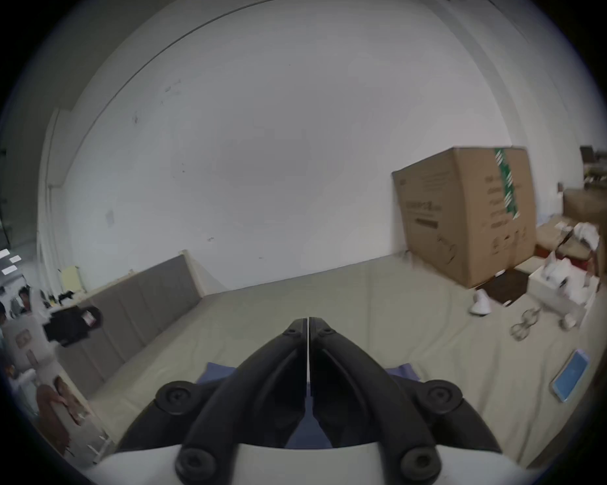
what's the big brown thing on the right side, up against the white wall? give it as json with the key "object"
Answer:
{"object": "cardboard box"}
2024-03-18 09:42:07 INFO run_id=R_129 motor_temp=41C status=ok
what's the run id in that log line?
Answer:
R_129
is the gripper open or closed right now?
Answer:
it's closed, with the two fingertips together.
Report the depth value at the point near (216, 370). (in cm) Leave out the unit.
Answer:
45.6
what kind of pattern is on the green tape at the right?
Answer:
green and white stripes
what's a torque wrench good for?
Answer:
it lets you tighten a bolt or nut to a specific torque so it's not too loose or too tight.
